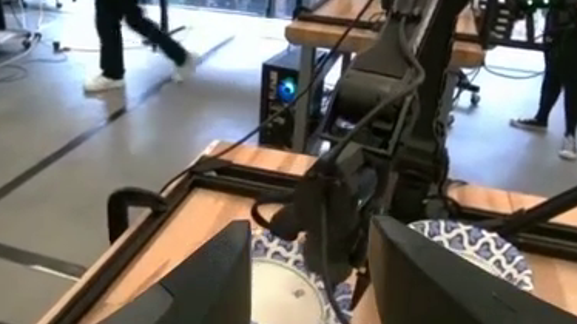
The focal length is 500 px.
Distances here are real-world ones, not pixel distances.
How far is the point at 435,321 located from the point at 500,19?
7.224 ft

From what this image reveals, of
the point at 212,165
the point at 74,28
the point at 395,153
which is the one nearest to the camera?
the point at 395,153

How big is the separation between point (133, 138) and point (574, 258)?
2593 mm

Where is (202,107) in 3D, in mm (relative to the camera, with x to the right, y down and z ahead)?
(-596, -379, 3423)

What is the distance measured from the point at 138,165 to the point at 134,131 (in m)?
0.44

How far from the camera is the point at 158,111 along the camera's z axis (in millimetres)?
3328

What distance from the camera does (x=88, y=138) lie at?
9.588ft

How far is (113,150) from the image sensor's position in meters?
2.80

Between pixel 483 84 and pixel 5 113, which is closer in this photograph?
pixel 5 113

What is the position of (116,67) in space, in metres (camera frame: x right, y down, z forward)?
(-1.263, -0.695, 3.582)

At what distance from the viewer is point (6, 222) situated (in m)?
2.14

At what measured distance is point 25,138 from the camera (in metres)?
2.88

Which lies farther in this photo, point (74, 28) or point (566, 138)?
point (74, 28)

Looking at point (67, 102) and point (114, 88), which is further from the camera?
point (114, 88)

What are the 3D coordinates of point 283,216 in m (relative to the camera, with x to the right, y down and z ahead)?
(-0.007, 0.063, 0.579)

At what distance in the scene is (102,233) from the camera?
2.12 metres

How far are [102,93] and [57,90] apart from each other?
1.121 feet

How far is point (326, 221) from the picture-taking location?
1.540 feet

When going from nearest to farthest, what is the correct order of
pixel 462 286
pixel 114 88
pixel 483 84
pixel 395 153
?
pixel 462 286 < pixel 395 153 < pixel 114 88 < pixel 483 84

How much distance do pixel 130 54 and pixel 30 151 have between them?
181.0cm

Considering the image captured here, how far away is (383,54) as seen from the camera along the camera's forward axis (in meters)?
0.50

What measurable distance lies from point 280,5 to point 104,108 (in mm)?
2388

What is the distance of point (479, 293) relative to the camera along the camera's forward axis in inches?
2.80
